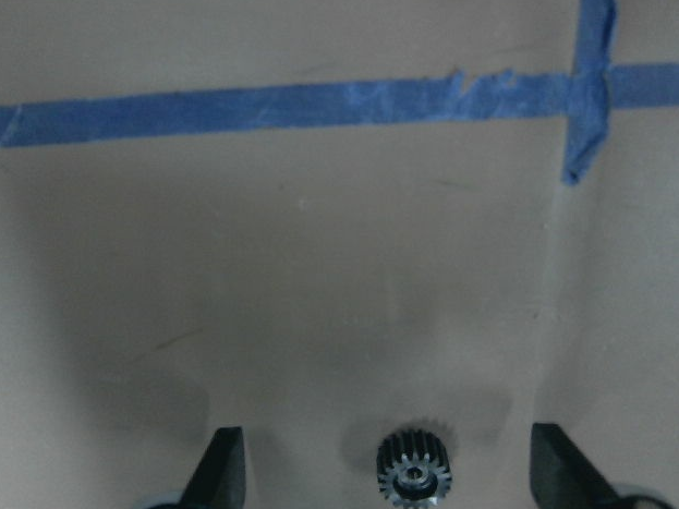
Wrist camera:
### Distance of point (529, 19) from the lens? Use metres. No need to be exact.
It's about 0.11 metres away.

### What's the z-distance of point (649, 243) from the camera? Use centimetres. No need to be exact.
Somewhere near 13 centimetres.

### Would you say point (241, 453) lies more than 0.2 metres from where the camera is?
no

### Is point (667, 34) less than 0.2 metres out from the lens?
yes

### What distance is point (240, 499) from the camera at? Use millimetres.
Maybe 141 millimetres.

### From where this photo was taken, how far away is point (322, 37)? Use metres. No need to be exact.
Estimated at 0.12 metres.

